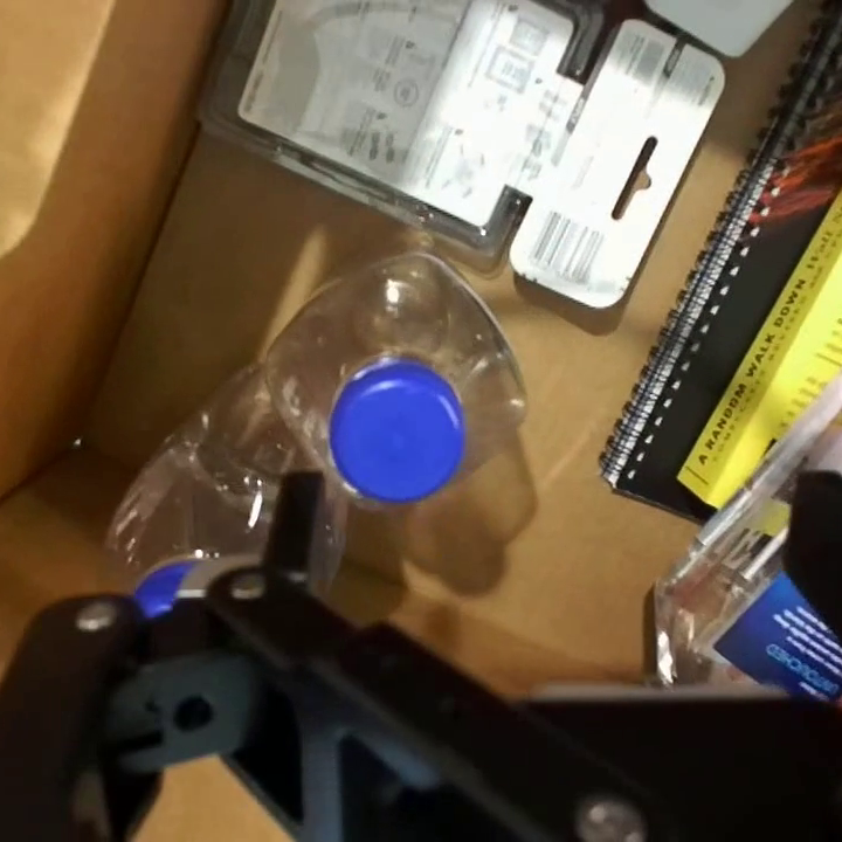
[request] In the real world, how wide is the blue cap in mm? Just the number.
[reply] 31
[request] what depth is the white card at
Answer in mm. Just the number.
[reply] 321
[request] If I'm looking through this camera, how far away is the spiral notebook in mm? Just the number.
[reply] 355
